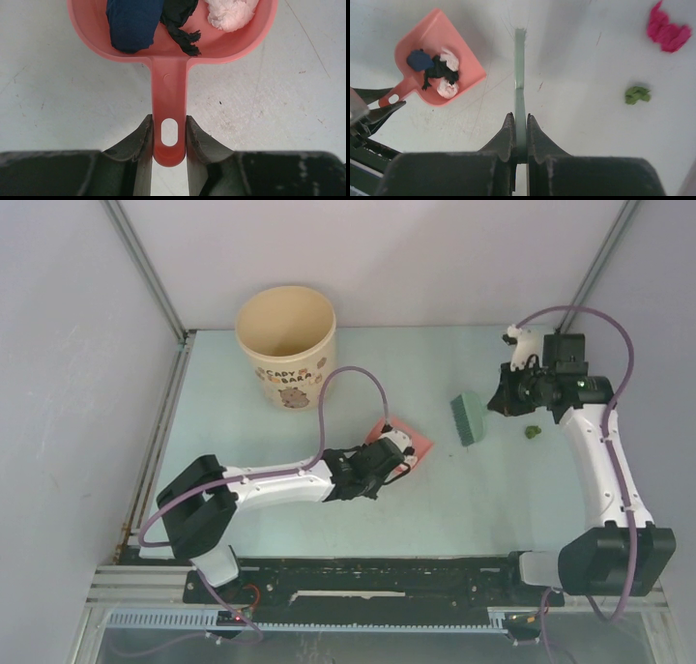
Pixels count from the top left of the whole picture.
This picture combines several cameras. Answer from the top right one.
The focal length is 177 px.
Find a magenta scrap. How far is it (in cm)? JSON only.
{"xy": [668, 32], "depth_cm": 29.5}
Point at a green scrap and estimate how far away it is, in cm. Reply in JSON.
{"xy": [637, 94], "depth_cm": 30.8}
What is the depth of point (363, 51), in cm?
41.2
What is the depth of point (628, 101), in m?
0.316
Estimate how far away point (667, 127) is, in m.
0.325
